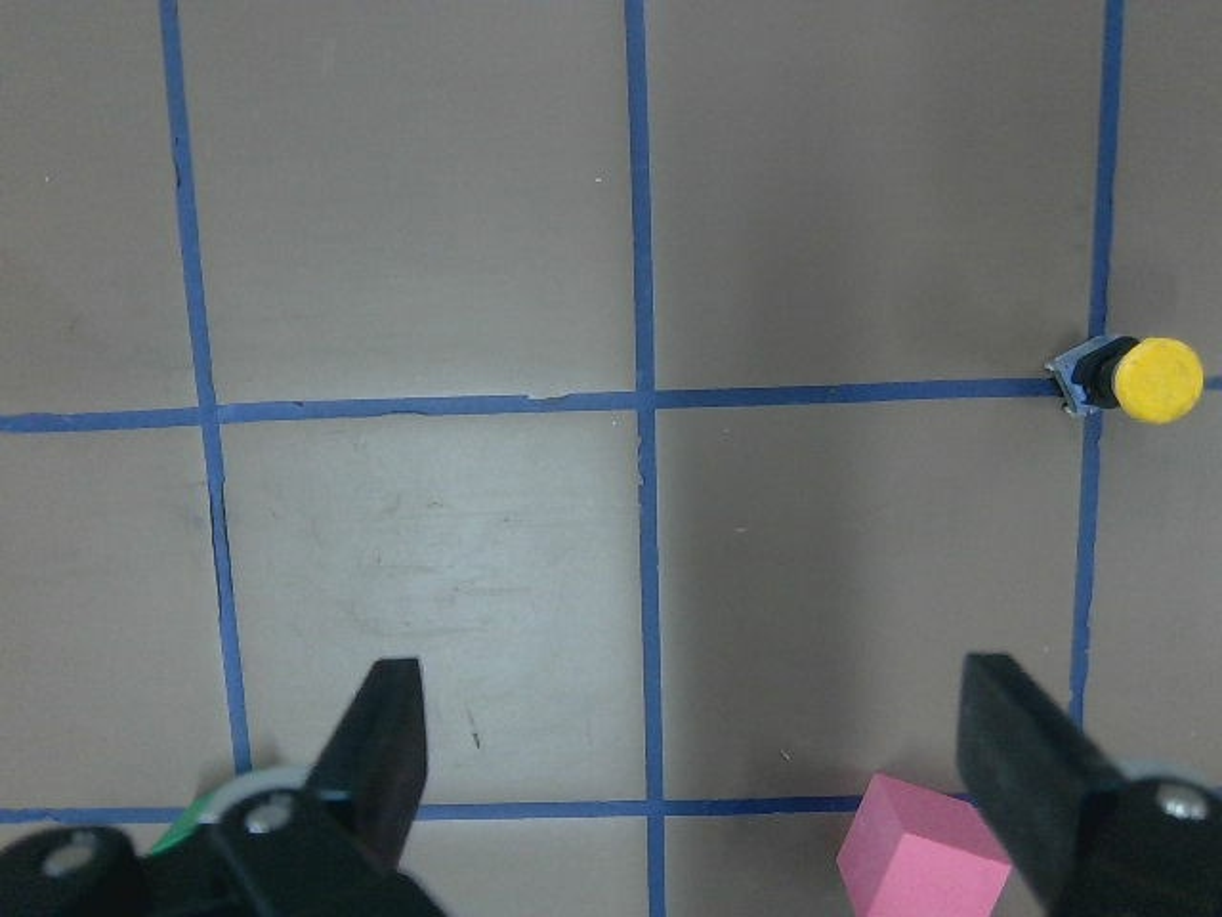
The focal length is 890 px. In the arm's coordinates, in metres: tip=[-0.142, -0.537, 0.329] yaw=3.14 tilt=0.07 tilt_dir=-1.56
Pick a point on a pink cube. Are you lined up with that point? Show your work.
Pink cube: pixel (923, 854)
Where the gripper would land: (662, 446)
Error right in the picture ≈ 0.130 m
Error up in the picture ≈ -0.206 m
Picture right, in the arm's axes = (cos(yaw), sin(yaw)) = (cos(3.14), sin(3.14)) = (-1.000, 0.002)
Picture up, in the arm's axes = (-sin(yaw), cos(yaw)) = (-0.002, -1.000)
Move = error right * picture right + error up * picture up = 0.130 * (-1.000, 0.002) + (-0.206) * (-0.002, -1.000) = (-0.130, 0.206) m
Goal = tip + move = (-0.142, -0.537) + (-0.130, 0.206) = (-0.272, -0.331) m
Length of the move = sqrt((-0.130)^2 + 0.206^2) = 0.244 m
Lined up (within 0.02 m)? 0.244 >= 0.02, so no
